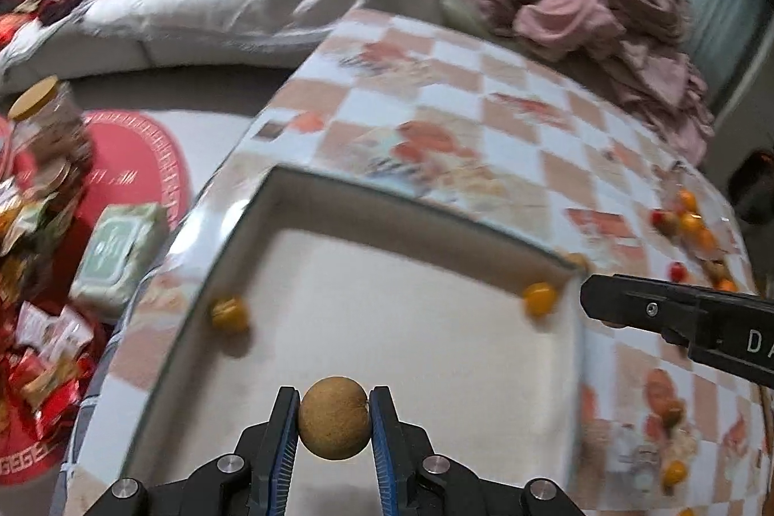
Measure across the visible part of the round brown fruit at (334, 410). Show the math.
True size: about 2.7 cm
Edges: (334, 376), (334, 460)
Apparent size = 460 - 376 = 84 px
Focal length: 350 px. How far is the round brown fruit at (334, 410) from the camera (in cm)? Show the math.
Depth = focal length * true size / apparent size = 350 * 2.7 / 84 = 11.3 cm
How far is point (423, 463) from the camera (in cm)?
7.6
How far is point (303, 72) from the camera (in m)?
0.311
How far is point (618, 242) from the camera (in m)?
0.248
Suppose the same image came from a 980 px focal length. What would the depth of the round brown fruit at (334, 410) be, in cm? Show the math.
Depth = focal length * true size / apparent size = 980 * 2.7 / 84 = 31.5 cm
